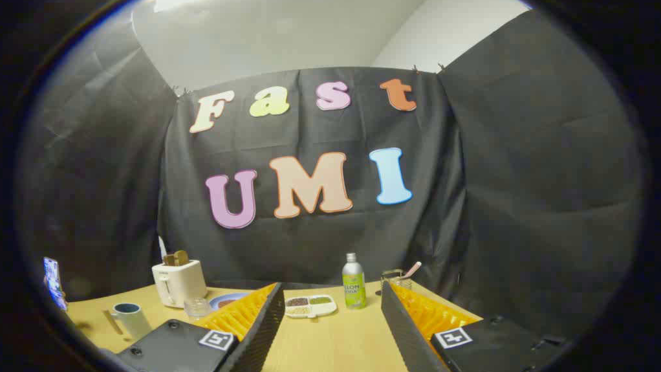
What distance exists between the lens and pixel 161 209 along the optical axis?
1002 millimetres

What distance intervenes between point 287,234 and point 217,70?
148.9 cm

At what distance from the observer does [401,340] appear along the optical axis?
79 mm

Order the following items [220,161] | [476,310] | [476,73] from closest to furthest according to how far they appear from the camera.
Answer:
[476,310] → [476,73] → [220,161]

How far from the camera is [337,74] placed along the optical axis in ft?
3.890

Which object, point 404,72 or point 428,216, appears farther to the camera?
point 404,72

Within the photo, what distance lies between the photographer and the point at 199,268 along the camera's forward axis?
62.5cm

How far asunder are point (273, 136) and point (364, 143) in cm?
47.1

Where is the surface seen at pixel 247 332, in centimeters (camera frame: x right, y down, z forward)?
(-4.1, 7.7, 7.1)

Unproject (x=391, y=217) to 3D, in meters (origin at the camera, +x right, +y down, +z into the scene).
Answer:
(0.271, 0.159, 0.904)

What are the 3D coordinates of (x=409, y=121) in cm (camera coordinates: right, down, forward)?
(42.0, -40.3, 104.2)

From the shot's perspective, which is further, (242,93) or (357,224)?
(242,93)

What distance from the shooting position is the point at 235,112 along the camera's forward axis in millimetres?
1152

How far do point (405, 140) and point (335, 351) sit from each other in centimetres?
103.5

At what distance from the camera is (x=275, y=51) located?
47.41 inches

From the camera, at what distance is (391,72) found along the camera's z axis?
3.825ft

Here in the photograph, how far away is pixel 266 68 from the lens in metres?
1.343

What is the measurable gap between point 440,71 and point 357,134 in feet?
2.500

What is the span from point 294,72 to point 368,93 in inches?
20.82

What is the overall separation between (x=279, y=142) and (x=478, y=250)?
1.136 meters

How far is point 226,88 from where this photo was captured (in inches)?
48.75

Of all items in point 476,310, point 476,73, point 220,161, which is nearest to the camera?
point 476,310

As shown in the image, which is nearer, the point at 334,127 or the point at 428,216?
the point at 428,216
